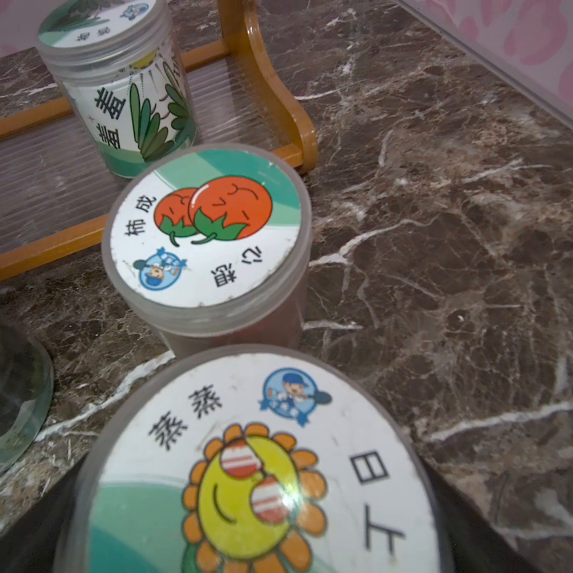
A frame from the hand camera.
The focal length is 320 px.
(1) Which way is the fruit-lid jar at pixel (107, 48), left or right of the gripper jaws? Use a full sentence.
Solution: Aligning the TCP with the fruit-lid jar at pixel (107, 48) requires a shift to the left.
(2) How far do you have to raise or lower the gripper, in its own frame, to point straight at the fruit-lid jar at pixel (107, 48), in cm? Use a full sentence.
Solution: The up/down move of the end effector in its own frame that lines it up with the fruit-lid jar at pixel (107, 48) is 12.0cm up.
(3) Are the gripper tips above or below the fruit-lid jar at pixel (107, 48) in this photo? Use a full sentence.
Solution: The gripper tips appear below the fruit-lid jar at pixel (107, 48) in the photo.
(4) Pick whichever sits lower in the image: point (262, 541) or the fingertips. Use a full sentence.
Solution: In the image, point (262, 541) appears lower than the fingertips.
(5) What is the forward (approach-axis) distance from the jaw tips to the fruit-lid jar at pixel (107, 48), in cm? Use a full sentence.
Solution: The approach-axis offset between the TCP and the fruit-lid jar at pixel (107, 48) is 15.7cm.
